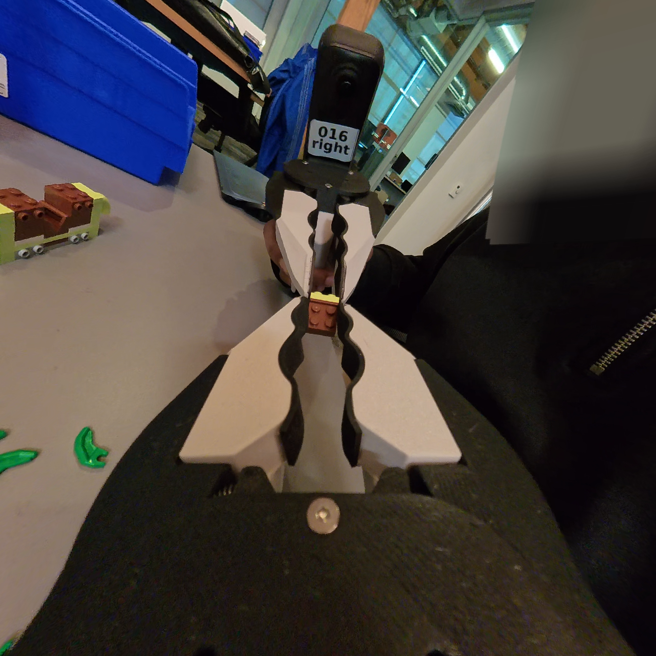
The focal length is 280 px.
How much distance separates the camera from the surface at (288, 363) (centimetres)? 9.1 centimetres
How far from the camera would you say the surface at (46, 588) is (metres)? 0.090 metres
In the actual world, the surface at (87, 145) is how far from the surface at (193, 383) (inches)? 12.5 inches
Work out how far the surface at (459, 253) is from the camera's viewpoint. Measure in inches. 11.6 inches
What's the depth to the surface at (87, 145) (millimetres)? 259 millimetres
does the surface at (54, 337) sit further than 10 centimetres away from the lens Yep
